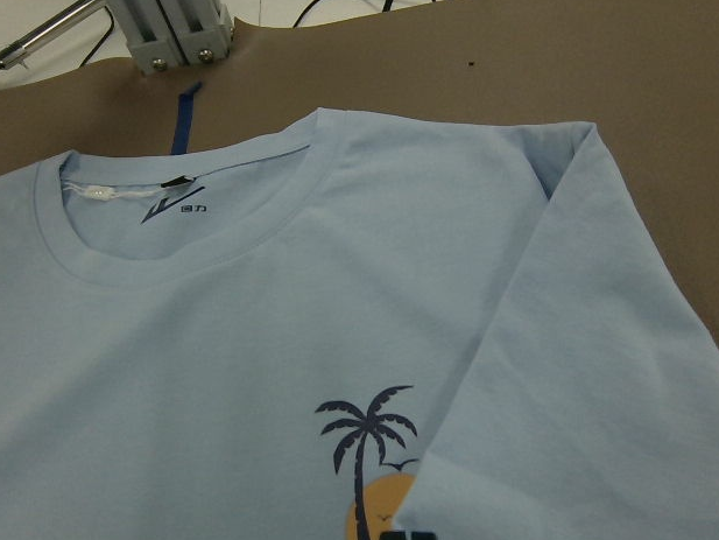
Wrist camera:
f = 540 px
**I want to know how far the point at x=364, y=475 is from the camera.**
That's 0.204 m.

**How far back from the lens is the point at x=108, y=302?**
Looks like 0.273 m.

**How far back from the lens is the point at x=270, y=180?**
Roughly 0.306 m.

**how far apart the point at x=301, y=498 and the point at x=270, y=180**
The distance is about 0.174 m.

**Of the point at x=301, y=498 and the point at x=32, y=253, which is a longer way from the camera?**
I think the point at x=32, y=253.

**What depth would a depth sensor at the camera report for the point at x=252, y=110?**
Close to 0.345 m.

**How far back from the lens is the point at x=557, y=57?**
0.328 m.

